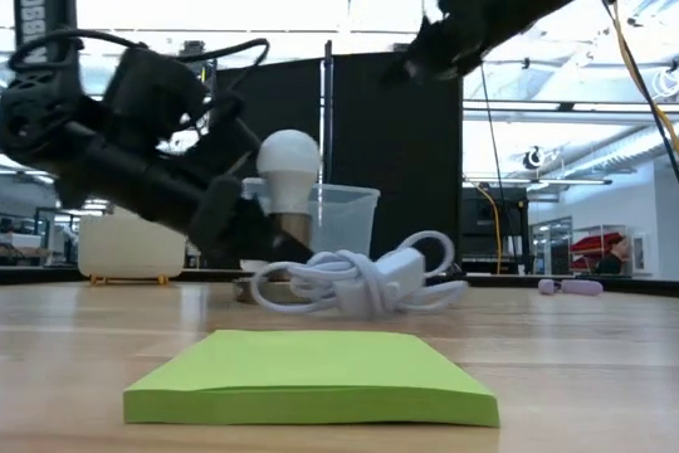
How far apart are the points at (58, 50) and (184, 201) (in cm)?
18.2
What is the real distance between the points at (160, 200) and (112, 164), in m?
0.047
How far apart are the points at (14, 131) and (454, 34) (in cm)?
35.2
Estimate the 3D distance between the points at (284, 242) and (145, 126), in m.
0.151
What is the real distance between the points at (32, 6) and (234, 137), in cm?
21.3
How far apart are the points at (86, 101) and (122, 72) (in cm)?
4.4
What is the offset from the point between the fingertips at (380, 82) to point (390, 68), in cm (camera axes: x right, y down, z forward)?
0.8, -0.8, -1.7
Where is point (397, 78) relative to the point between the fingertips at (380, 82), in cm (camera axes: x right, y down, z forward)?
1.5, 0.2, -1.7
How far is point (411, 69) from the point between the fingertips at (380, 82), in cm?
3.8
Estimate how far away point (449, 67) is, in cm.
37.0
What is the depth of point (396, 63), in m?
0.398
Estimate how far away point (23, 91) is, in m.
0.339
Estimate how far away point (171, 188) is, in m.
0.340
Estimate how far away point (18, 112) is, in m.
0.329
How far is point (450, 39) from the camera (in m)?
0.357
